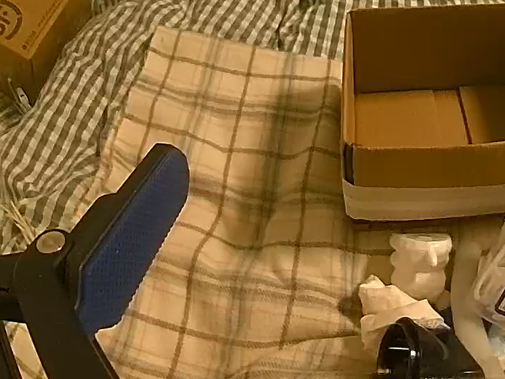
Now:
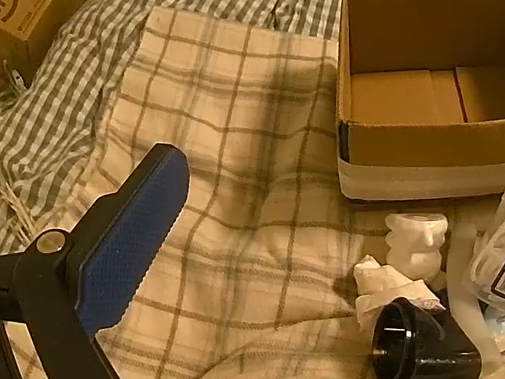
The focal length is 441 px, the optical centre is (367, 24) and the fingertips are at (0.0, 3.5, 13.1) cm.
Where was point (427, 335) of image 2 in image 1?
[431, 354]
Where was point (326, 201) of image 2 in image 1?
[330, 221]
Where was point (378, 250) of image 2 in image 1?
[382, 270]
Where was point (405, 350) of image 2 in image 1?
[409, 369]
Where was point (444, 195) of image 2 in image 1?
[448, 215]
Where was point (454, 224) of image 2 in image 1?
[458, 244]
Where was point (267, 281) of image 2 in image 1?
[271, 300]
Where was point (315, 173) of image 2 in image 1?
[319, 194]
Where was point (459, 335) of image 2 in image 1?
[463, 354]
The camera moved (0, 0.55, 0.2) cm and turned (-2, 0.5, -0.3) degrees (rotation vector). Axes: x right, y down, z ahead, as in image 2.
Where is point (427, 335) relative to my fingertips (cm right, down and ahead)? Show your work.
Match in image 1: (431, 354)
Lens distortion: too large to triangulate
Estimated depth ~ 20.5 cm
Right of the camera ~ 3.4 cm
Down from the camera ~ 17.8 cm
From the fingertips = (right, down, depth) - fingertips = (3.4, 17.8, 20.5) - (0.0, 3.5, 13.1) = (3.4, 14.3, 7.4) cm
Would the fingertips close on that exact spot? no
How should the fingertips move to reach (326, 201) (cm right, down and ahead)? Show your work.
Match in image 1: (330, 221)
Lens distortion: too large to triangulate
Estimated depth ~ 35.3 cm
Right of the camera ~ -3.6 cm
Down from the camera ~ 15.1 cm
From the fingertips = (right, down, depth) - fingertips = (-3.6, 15.1, 35.3) - (0.0, 3.5, 13.1) = (-3.6, 11.6, 22.2) cm
Would the fingertips close on that exact spot? no
